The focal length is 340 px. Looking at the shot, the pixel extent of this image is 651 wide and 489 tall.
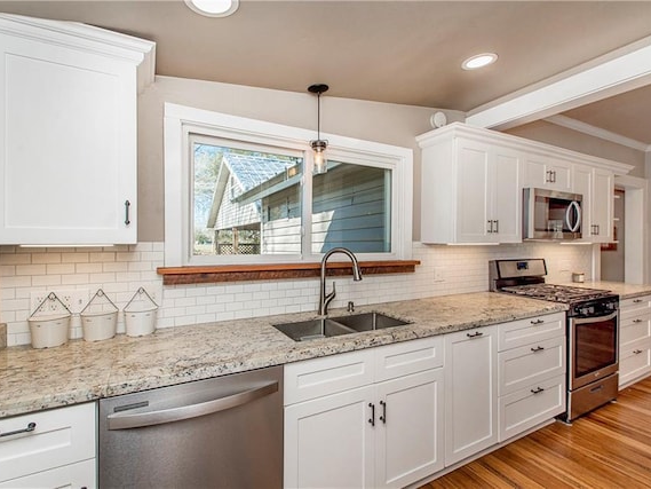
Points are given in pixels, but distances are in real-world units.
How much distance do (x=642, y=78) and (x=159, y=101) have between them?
267cm

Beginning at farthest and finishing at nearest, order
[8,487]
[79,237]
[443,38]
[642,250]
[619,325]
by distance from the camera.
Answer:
[642,250] > [619,325] > [443,38] > [79,237] > [8,487]

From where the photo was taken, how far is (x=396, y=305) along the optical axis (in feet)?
8.14

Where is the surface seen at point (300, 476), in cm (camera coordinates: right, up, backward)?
(-11, -101, -150)

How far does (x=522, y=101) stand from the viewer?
244cm

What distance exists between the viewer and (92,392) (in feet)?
3.68

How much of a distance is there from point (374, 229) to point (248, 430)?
1700 mm

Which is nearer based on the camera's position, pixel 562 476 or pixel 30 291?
pixel 30 291

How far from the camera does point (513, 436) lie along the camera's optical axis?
7.47 ft

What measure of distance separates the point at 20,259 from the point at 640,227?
6.32 meters

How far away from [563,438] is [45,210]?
3.24m

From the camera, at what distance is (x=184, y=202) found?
1.95 metres

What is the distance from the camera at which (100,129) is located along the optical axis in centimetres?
142

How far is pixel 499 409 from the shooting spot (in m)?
2.17

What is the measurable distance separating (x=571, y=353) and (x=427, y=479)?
1442 mm

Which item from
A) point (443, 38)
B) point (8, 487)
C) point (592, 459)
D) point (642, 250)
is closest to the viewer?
point (8, 487)

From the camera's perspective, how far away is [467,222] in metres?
2.56

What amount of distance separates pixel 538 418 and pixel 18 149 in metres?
3.21

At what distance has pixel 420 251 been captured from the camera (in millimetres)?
2758

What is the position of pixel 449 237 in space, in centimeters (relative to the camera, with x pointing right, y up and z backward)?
(91, 5, -253)

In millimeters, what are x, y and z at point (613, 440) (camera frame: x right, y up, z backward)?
(1939, -1316, -2331)

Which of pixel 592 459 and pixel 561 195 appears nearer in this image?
pixel 592 459

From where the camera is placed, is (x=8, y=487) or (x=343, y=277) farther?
(x=343, y=277)
